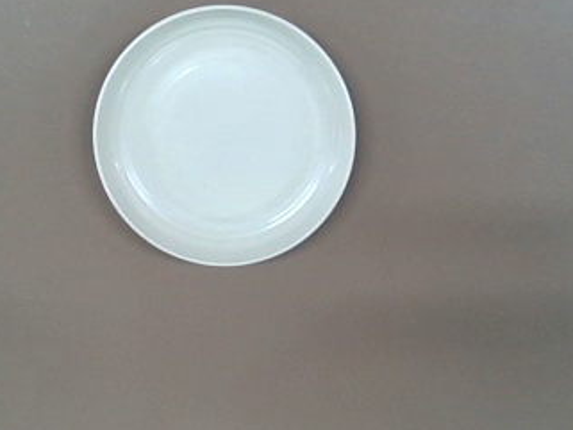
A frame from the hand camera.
depth of the point at column 100, row 379: 58.9 cm
depth of the point at column 502, row 382: 60.8 cm
depth of the point at column 398, row 70: 54.0 cm
depth of the point at column 513, row 36: 53.9 cm
depth of the point at column 481, row 109: 55.1 cm
depth of the point at column 43, row 74: 52.5 cm
